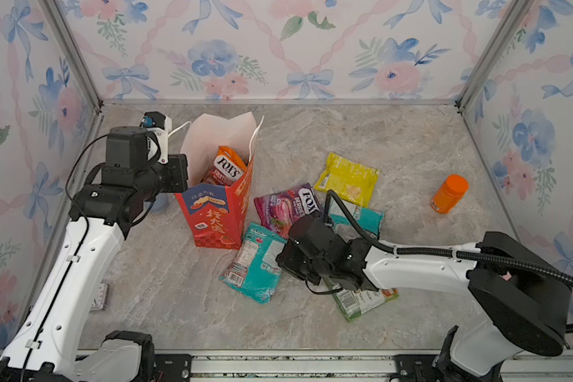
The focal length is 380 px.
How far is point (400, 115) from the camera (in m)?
1.204
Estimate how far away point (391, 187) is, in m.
1.035
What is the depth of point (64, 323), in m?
0.420
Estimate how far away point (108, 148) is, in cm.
56.8
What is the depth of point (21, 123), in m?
0.882
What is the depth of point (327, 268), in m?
0.700
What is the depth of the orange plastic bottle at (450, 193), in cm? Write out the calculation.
True size ≈ 10.9 cm
Edges: (437, 211), (462, 175)
Size in the image = sqrt((462 - 437)^2 + (211 - 175)^2) = 44 px
Depth = focal length * true size / size in the image = 380 * 10.9 / 44 = 94.1 cm
